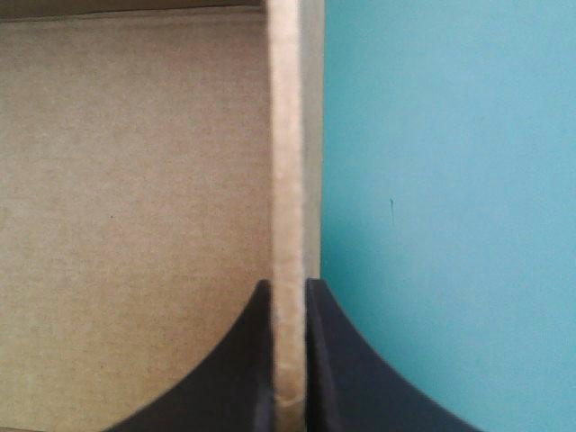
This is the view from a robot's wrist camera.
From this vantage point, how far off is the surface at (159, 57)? 17.4 cm
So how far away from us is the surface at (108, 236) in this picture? 18.0 cm
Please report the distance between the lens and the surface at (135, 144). 17.7 cm
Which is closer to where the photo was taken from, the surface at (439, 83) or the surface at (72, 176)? The surface at (72, 176)
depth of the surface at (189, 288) 17.8 cm
